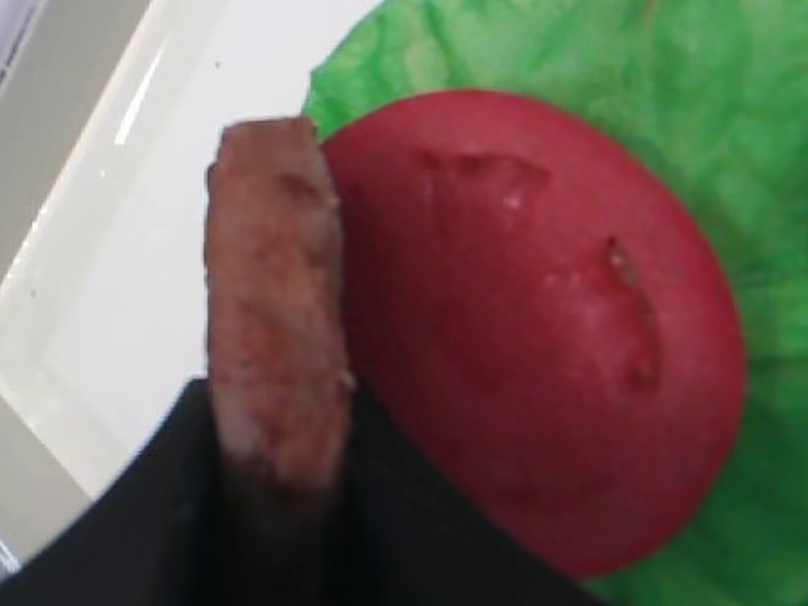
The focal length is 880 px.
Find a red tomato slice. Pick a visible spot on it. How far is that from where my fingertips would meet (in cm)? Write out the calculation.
Where the fingertips would meet: pixel (274, 437), depth: about 12.2 cm
Red tomato slice: pixel (543, 321), depth: about 14.0 cm
Forward = object depth - fingertip depth = 14.0 - 12.2 = 1.8 cm
Right of the fingertips: about 4.3 cm
Down from the fingertips: about -1.5 cm
Distance = sqrt(forward^2 + right^2 + down^2) = sqrt(1.8^2 + 4.3^2 + (-1.5)^2) = 4.9 cm
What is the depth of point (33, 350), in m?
0.251
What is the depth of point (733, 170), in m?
0.134
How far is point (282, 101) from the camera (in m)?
0.199
